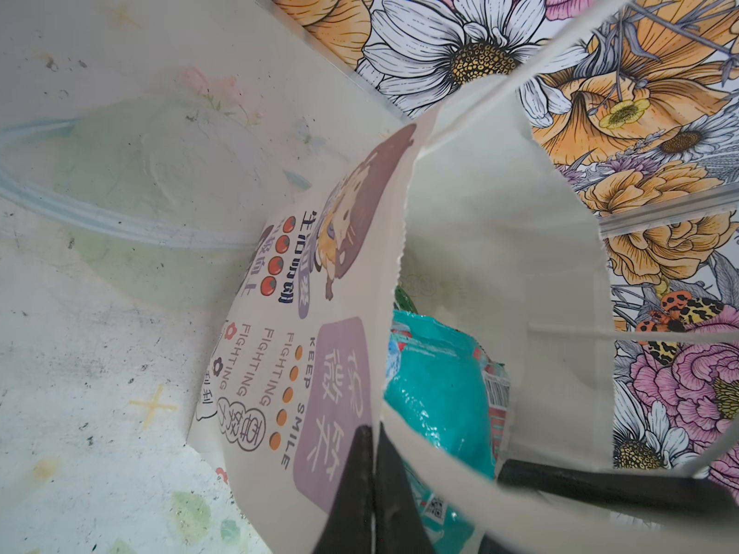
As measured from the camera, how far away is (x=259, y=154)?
34.6cm

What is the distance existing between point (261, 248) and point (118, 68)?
19.6 centimetres

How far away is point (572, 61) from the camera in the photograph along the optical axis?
430 mm

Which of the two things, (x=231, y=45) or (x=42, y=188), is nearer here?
(x=42, y=188)

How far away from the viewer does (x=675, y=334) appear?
64.4 cm

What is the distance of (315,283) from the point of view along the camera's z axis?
0.534 feet

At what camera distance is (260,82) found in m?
0.360

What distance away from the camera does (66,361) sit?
22.9 cm

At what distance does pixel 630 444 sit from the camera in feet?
2.207

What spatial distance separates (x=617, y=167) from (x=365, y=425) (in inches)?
30.28

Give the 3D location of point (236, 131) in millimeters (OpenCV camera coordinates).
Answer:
(-143, -147, 334)

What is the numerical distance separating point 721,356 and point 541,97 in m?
0.591

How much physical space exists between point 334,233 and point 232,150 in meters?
0.241

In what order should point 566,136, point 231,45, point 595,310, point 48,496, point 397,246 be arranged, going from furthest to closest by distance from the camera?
point 566,136
point 231,45
point 48,496
point 595,310
point 397,246

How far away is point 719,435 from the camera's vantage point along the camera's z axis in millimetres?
580

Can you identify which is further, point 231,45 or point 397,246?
point 231,45

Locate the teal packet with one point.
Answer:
[437,398]

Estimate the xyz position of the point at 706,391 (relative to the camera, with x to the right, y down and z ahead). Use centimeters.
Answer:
(65.7, 20.8, 60.4)
